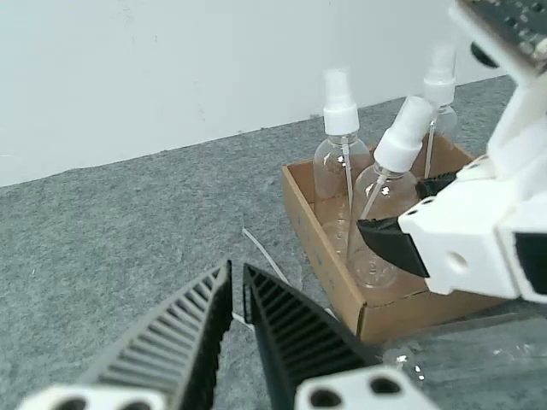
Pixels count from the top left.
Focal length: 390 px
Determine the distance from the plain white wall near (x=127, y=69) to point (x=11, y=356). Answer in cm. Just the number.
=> 27.3
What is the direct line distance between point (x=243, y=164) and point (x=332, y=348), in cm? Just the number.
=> 31.0
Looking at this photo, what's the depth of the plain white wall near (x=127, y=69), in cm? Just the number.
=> 38.7
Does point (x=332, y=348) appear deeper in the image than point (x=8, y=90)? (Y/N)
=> N
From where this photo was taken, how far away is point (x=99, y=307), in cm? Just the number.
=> 27.9
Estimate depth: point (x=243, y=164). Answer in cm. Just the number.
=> 38.8
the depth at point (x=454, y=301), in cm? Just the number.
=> 22.8
